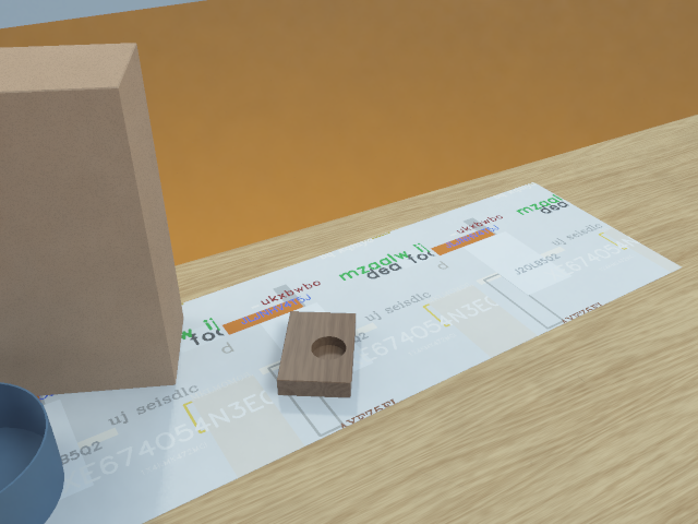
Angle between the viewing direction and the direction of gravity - 55°
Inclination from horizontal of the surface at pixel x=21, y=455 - 0°
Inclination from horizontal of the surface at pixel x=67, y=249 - 90°
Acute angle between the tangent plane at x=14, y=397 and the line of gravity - 0°
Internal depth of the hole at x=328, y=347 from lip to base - 1.0 cm
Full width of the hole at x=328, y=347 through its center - 2.9 cm
